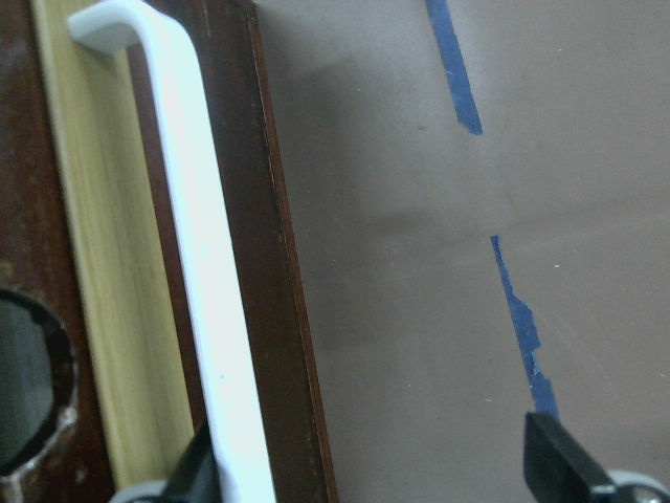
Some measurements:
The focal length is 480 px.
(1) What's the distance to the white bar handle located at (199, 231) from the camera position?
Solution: 4.7in.
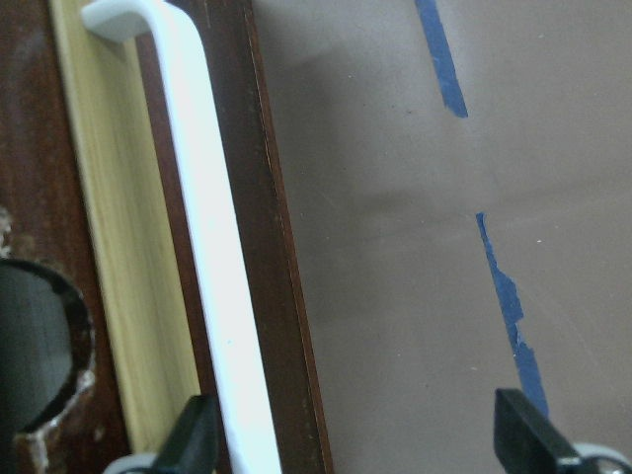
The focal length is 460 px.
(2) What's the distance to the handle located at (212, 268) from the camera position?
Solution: 4.7in.
